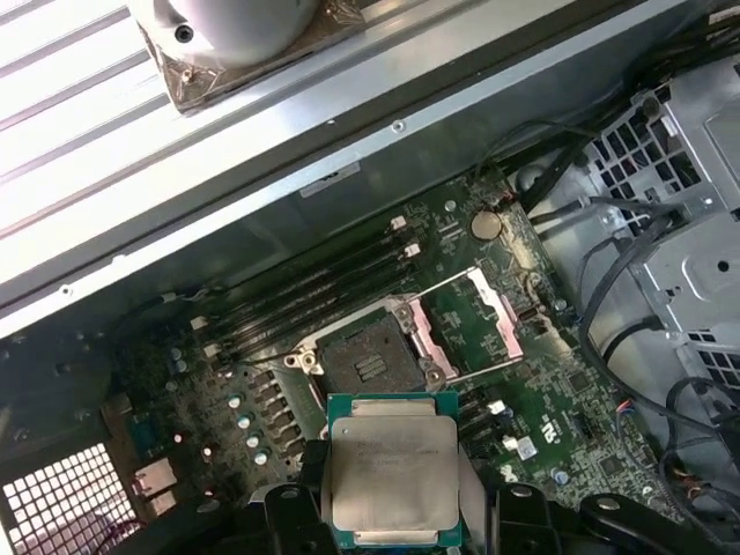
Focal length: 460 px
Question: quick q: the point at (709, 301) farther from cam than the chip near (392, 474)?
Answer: yes

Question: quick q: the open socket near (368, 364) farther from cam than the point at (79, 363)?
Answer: yes

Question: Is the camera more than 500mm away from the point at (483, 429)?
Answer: no

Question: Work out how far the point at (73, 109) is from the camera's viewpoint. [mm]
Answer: 354mm

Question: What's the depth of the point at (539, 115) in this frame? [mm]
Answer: 275mm

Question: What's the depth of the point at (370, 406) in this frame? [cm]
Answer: 15.9cm

